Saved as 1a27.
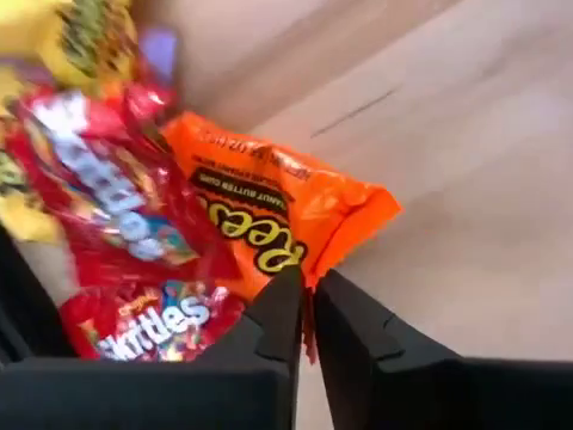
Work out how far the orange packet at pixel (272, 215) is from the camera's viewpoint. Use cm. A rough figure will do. approximately 12 centimeters
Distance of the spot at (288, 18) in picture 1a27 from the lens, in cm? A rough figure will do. approximately 11 centimeters
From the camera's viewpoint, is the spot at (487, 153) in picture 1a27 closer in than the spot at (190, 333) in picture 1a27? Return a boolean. true
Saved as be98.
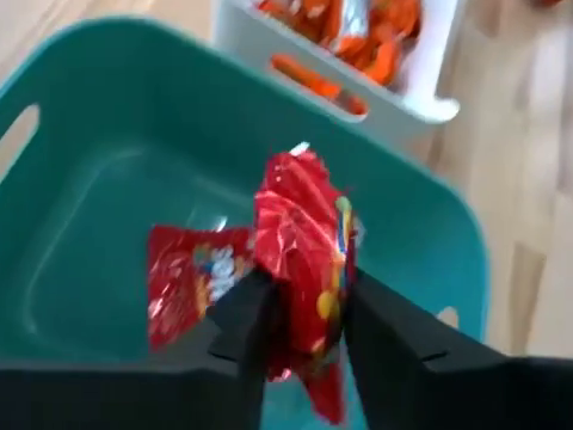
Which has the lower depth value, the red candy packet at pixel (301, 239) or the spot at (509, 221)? the red candy packet at pixel (301, 239)
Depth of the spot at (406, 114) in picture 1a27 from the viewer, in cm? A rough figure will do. approximately 11 centimeters
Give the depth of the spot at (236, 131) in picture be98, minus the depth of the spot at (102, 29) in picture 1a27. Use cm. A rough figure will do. 8 centimeters
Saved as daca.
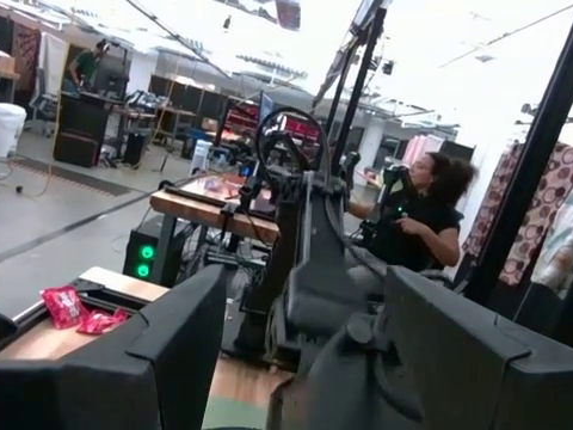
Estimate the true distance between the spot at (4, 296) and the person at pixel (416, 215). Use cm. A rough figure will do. approximately 234 centimeters
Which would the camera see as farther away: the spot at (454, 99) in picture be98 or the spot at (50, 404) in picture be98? the spot at (454, 99) in picture be98
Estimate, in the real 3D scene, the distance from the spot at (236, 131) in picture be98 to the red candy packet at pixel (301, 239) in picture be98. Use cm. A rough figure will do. approximately 11 centimeters
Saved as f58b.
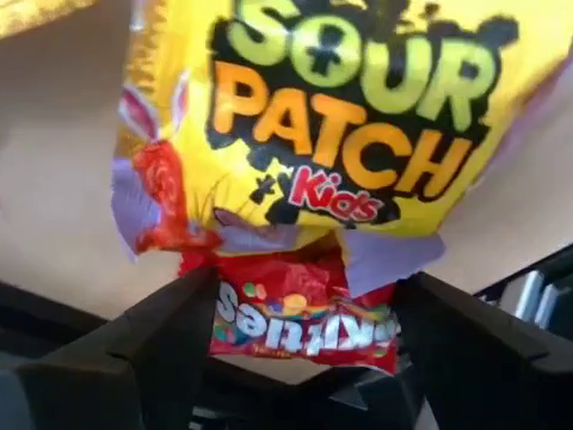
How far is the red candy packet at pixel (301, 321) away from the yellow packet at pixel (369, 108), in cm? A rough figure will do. approximately 6 centimeters
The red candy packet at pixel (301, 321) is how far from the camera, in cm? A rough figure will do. approximately 10 centimeters
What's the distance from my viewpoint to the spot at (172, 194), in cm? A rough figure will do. approximately 7 centimeters
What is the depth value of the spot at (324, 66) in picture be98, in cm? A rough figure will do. approximately 18 centimeters
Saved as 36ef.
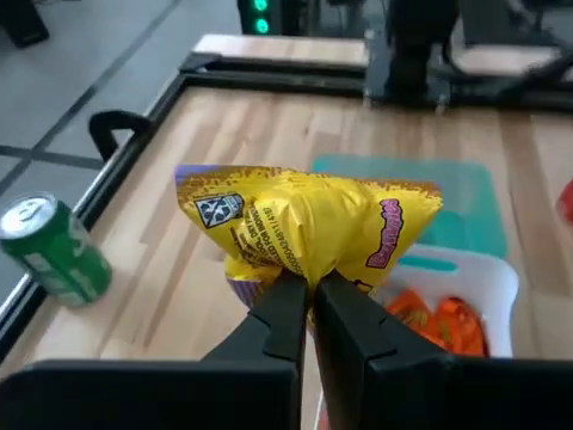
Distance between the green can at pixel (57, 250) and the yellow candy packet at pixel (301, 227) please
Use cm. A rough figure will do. approximately 32 centimeters
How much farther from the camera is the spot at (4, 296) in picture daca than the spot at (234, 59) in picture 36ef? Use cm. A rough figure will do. 145 centimeters
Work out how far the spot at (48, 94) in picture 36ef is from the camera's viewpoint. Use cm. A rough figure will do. approximately 235 centimeters
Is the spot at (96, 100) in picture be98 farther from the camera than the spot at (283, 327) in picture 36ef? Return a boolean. true
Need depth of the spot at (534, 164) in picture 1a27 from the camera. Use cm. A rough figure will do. approximately 11 centimeters
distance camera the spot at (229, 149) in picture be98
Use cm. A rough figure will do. approximately 20 centimeters
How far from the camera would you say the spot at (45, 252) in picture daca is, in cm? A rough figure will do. approximately 279 centimeters
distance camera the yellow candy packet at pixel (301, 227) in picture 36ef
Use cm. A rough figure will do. approximately 10 centimeters
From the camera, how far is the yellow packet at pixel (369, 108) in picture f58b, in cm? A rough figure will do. approximately 6 centimeters
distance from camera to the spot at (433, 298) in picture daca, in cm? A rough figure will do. approximately 9 centimeters
